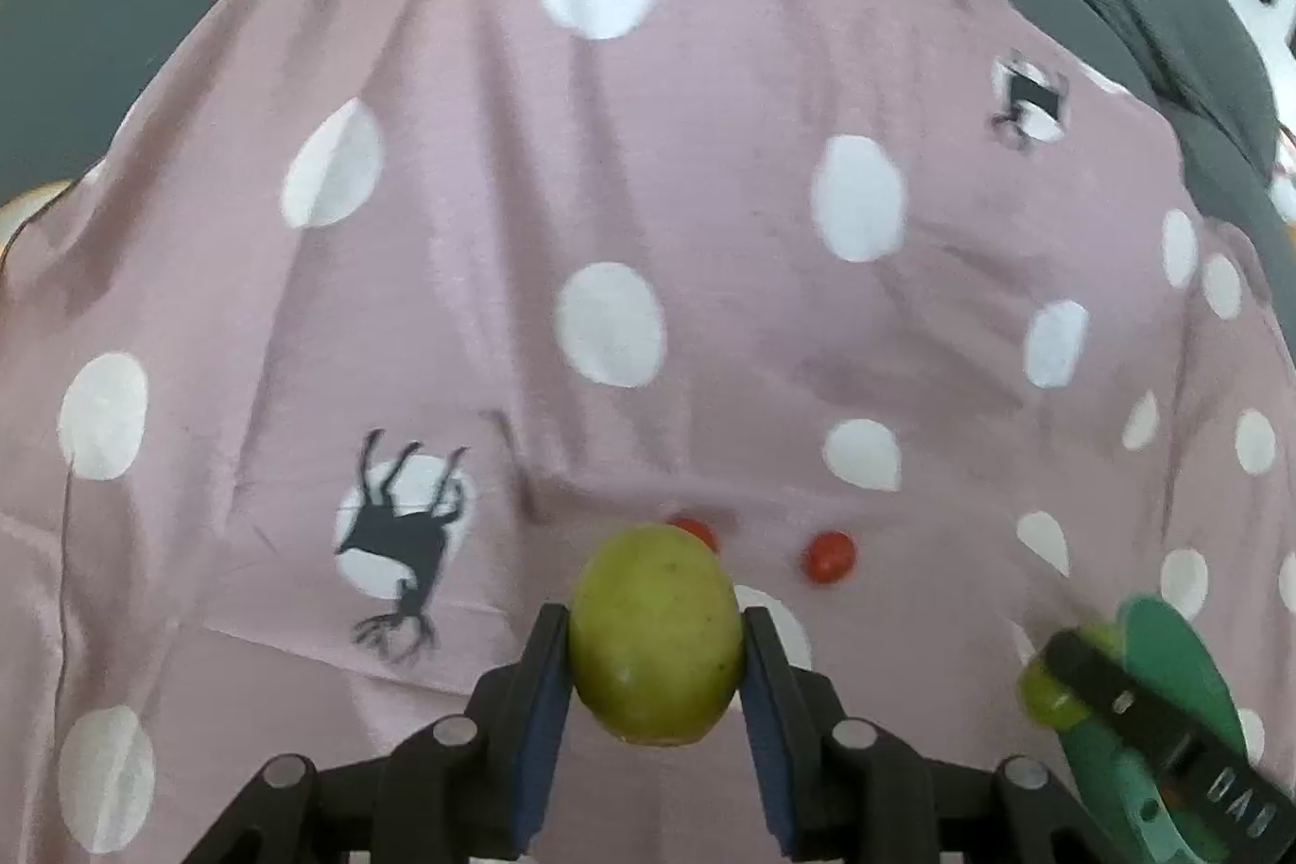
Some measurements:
To bring the yellow-green fruit @ (657, 629) over to the pink dotted cloth @ (647, 206), does the robot need to move it down or up in the image?
Answer: up
Is the width of the yellow-green fruit @ (657, 629) greater than 0.02 m? True or false?
Answer: true
is the pink dotted cloth @ (647, 206) farther from the camera than the yellow-green fruit @ (657, 629) or closer? one word please
Answer: farther
